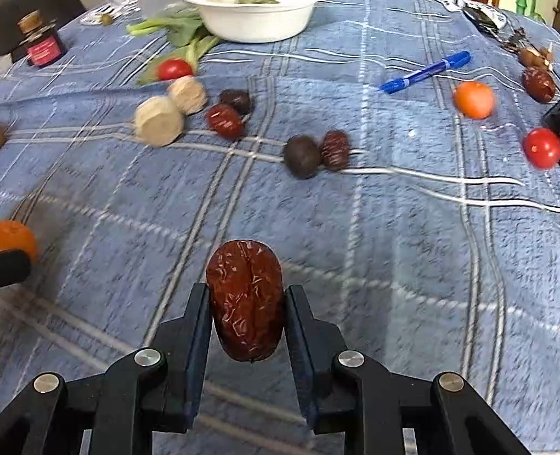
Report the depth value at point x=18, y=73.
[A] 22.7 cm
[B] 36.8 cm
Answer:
[B]
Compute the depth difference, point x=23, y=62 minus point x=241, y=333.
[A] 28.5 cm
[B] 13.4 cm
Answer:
[A]
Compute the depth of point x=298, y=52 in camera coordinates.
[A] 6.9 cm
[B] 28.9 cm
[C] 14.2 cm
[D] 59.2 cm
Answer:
[B]
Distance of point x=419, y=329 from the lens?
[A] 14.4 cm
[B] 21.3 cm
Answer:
[A]
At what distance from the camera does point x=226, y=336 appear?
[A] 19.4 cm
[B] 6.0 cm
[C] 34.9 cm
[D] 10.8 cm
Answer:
[D]
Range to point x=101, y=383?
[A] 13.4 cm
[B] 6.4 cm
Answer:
[B]
